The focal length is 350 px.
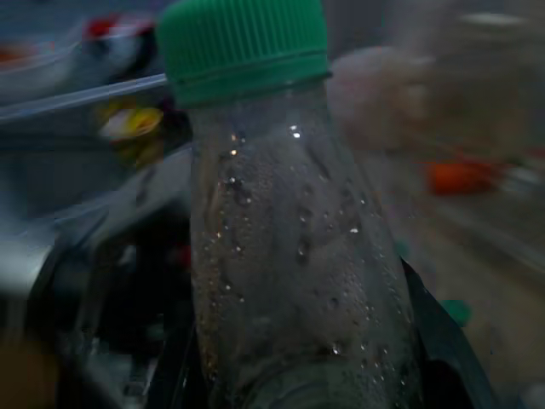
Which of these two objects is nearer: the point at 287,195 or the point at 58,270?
the point at 287,195

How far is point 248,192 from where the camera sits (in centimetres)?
6.7

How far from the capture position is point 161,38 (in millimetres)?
69

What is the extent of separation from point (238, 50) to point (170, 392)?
0.209ft

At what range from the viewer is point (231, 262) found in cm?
6.9

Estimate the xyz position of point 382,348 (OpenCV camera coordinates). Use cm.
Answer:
(2.1, 2.8, 6.5)

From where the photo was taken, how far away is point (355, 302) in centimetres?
6.4

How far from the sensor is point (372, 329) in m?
0.064

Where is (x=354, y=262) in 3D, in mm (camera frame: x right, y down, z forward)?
(16, 12, 66)

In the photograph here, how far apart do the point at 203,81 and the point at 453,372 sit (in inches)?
2.71

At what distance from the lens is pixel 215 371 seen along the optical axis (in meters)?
0.069

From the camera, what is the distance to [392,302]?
0.223 ft

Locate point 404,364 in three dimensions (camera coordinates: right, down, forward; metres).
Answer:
(0.025, 0.032, 0.066)

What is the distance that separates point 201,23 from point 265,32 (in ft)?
0.038

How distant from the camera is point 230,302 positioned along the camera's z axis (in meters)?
0.068

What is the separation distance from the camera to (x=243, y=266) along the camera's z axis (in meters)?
0.068

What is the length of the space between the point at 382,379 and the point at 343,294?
0.018m

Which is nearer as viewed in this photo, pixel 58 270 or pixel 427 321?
pixel 427 321

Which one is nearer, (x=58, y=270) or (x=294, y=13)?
(x=294, y=13)
